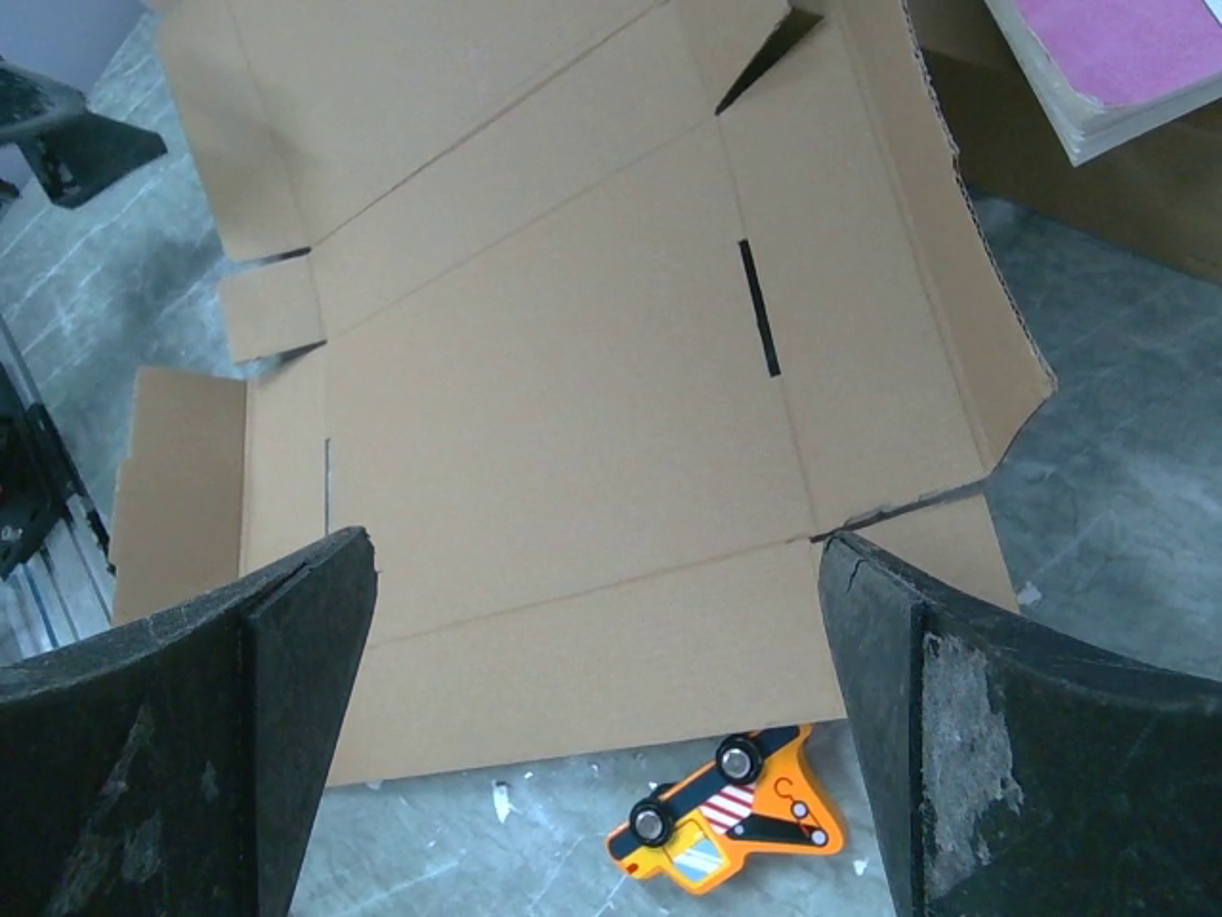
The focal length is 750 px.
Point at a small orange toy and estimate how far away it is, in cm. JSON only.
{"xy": [753, 801], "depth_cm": 25.3}
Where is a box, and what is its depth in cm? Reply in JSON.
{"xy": [646, 300], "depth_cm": 31.3}
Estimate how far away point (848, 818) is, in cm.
25.5
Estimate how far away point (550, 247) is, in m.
0.35
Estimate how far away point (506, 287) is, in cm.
35.8
